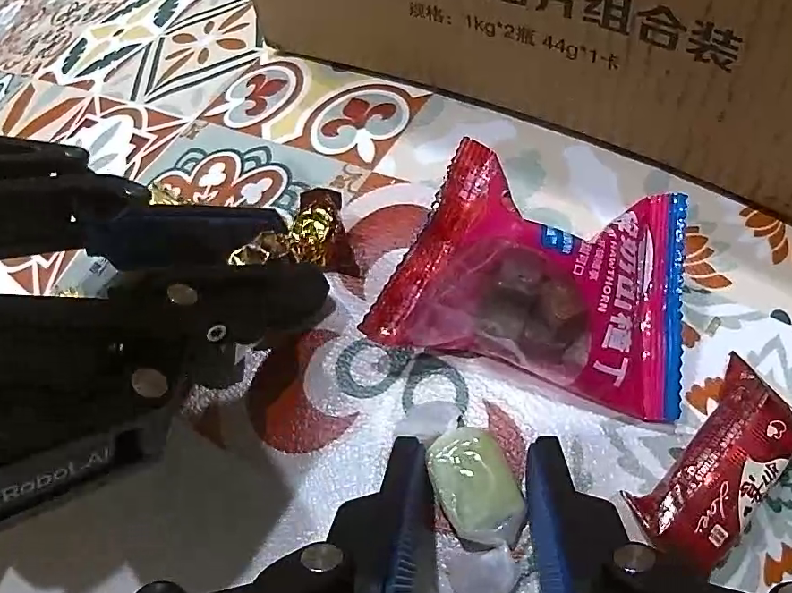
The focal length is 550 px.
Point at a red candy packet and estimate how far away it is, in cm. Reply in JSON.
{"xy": [589, 316], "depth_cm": 12.1}
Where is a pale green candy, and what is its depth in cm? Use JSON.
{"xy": [474, 486], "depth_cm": 11.5}
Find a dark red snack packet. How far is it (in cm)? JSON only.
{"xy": [747, 441], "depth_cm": 10.8}
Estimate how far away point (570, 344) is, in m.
0.125
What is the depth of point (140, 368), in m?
0.085
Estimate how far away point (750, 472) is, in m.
0.104
